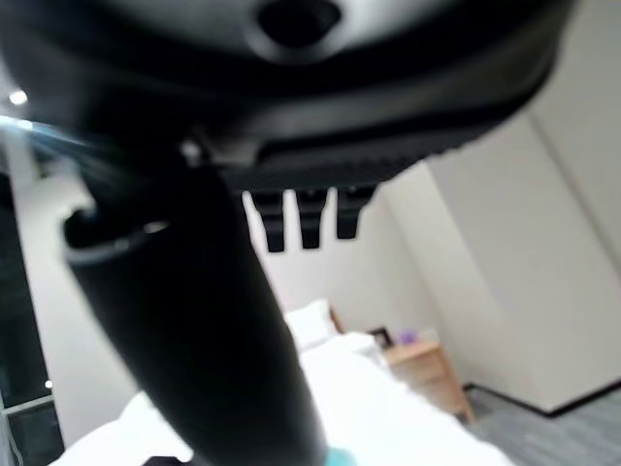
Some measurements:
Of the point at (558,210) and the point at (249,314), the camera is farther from the point at (558,210).
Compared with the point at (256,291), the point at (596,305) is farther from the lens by 1.26 metres.
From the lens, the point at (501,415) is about 1.44 metres away.
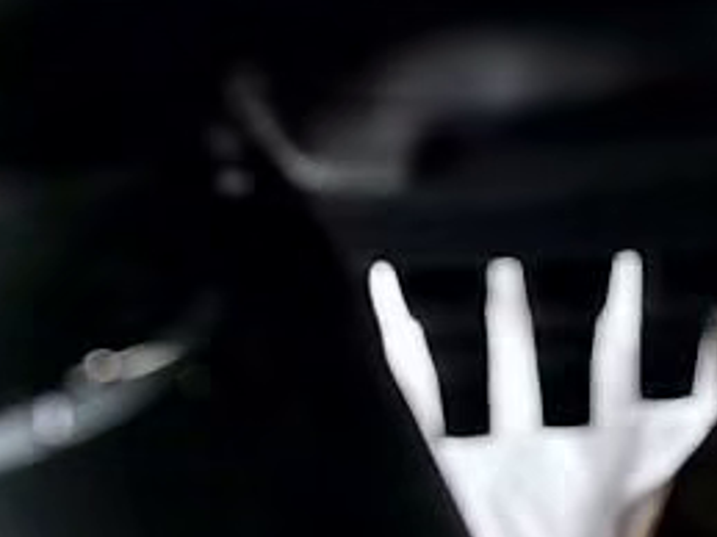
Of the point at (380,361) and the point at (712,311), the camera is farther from the point at (712,311).
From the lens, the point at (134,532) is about 0.06 metres away.
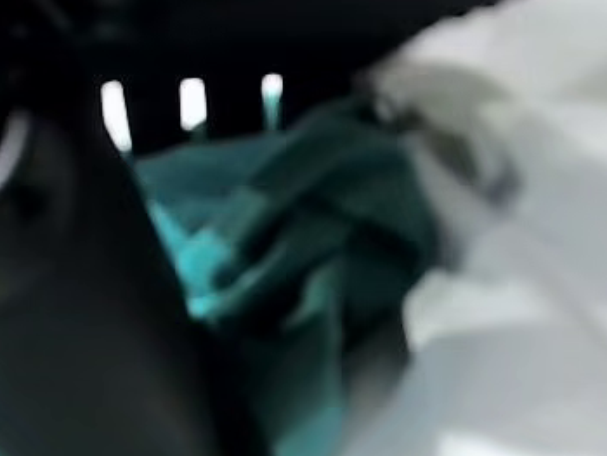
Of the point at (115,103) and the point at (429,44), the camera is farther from the point at (429,44).
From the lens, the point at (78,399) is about 0.06 metres away.
